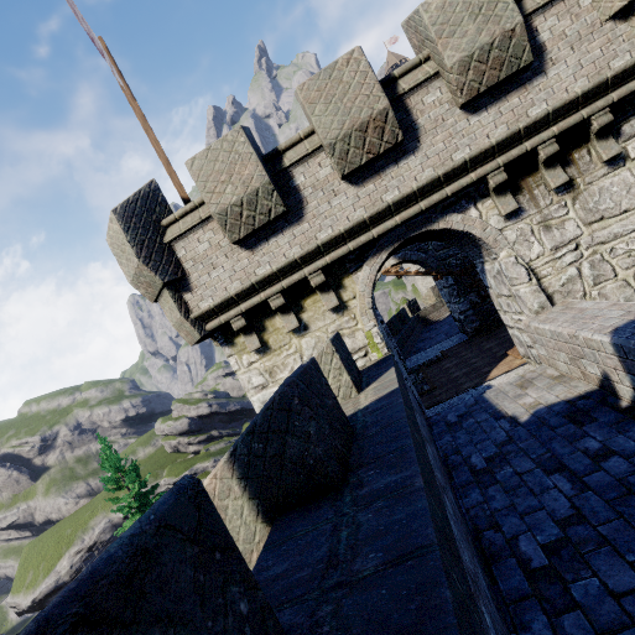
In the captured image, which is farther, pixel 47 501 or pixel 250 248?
pixel 47 501

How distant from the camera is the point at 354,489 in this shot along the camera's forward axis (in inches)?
119

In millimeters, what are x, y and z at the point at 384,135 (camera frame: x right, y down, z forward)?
(1237, -3363, 7610)

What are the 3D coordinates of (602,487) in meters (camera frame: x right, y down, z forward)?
(3.04, 1.82, 4.14)

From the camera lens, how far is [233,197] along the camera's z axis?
7.93m

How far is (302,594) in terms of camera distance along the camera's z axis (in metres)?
2.09

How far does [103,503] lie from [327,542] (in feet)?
249

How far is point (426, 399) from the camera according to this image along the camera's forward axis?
37.4ft

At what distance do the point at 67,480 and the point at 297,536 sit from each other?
89.9m

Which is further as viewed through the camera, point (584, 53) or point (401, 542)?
point (584, 53)

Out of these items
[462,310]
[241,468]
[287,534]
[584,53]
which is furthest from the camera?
[462,310]

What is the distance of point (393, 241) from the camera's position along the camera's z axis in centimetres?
844

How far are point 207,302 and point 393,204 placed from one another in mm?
4394

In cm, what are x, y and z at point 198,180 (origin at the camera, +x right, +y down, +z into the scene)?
(-236, -270, 801)

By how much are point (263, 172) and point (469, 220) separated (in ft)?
13.9

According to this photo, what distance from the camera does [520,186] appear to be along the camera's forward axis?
8.09 m

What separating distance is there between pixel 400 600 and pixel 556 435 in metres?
4.86

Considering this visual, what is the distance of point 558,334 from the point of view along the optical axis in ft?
21.7

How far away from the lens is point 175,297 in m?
8.66

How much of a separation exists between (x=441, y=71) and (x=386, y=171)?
1.95 meters

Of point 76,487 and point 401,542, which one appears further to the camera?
point 76,487

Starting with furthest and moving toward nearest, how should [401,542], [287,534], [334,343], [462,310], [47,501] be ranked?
[47,501]
[462,310]
[334,343]
[287,534]
[401,542]

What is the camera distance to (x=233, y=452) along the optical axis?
328 cm
